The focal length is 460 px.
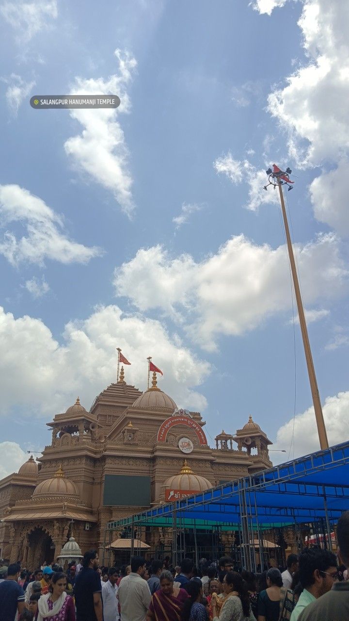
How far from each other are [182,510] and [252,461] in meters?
25.1

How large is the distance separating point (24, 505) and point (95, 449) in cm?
697

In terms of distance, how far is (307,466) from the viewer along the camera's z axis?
42.0 feet

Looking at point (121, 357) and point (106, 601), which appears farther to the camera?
point (121, 357)

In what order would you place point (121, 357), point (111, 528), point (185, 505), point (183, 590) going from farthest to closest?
point (121, 357) > point (111, 528) > point (185, 505) > point (183, 590)

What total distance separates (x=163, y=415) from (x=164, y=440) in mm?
3782

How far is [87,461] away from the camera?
36.2 meters

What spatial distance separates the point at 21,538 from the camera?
103 ft

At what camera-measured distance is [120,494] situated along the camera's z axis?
33.5m

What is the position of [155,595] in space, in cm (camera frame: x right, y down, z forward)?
(-25, 378, 604)

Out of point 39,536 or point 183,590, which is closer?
point 183,590

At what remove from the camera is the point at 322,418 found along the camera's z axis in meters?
20.9

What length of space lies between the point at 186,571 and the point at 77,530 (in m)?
27.6

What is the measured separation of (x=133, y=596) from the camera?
262 inches

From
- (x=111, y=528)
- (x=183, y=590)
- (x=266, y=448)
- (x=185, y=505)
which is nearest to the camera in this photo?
(x=183, y=590)

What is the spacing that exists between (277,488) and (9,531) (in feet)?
97.2

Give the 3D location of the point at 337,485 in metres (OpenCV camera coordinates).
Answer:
(6.29, 6.78, 17.62)

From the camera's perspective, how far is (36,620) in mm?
6816

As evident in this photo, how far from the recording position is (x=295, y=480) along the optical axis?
53.0 ft

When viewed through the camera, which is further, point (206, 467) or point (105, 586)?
point (206, 467)

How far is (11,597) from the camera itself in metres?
6.50

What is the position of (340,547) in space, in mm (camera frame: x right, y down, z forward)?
(1011, 1443, 2783)

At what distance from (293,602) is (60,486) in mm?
29930
